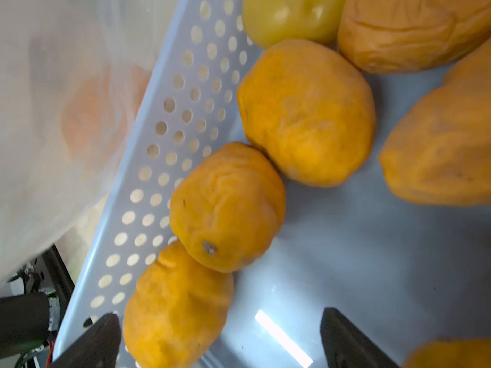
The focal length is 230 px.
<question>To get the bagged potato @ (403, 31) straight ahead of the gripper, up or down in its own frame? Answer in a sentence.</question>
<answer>For pointing at the bagged potato @ (403, 31), the required vertical shift in the end effector's frame is up.</answer>
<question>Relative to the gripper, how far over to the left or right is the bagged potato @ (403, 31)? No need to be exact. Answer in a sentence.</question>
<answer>The left/right displacement of the bagged potato @ (403, 31) relative to the tool tip is 8 centimetres right.</answer>
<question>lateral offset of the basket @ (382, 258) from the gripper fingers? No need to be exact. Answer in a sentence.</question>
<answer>The lateral move that lines the hand up with the basket @ (382, 258) is 9 centimetres right.</answer>
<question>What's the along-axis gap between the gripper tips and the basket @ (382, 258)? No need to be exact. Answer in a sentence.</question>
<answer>Along the tool axis, the basket @ (382, 258) sits beyond the tool tip by 4 centimetres.</answer>
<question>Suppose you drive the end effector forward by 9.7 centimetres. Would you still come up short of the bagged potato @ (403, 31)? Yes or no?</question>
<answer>no</answer>
